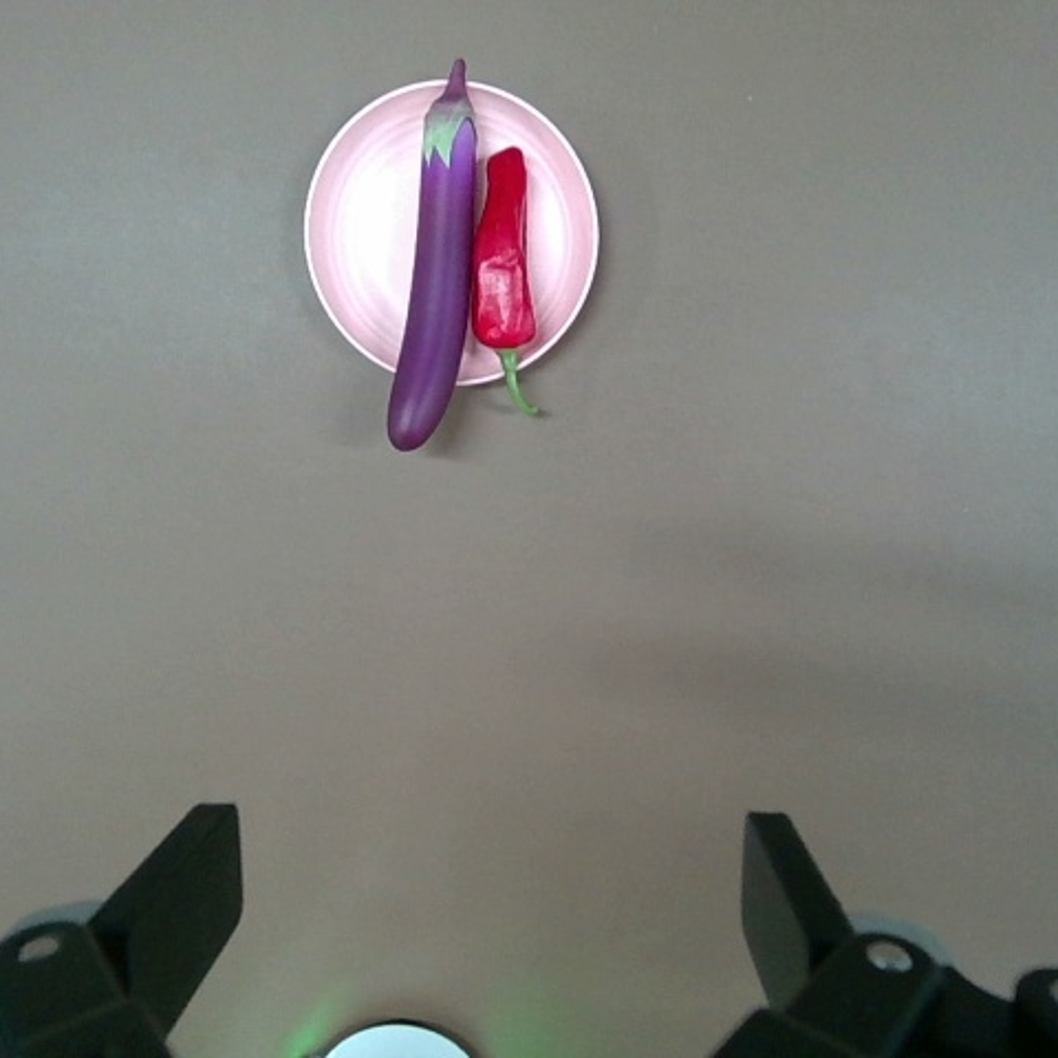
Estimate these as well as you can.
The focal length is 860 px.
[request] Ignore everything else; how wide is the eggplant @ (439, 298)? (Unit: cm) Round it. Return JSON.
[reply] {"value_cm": 4}
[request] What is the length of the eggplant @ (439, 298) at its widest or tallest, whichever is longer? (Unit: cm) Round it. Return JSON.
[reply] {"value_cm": 25}
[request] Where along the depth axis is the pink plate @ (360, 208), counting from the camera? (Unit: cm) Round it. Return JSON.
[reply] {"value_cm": 59}
